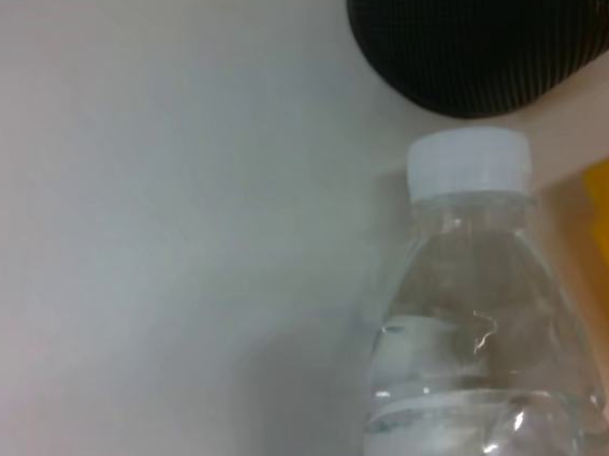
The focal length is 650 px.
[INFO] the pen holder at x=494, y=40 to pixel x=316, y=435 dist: 0.116 m.
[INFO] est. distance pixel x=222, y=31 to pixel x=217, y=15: 0.005 m.
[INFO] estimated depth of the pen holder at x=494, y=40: 0.163 m.
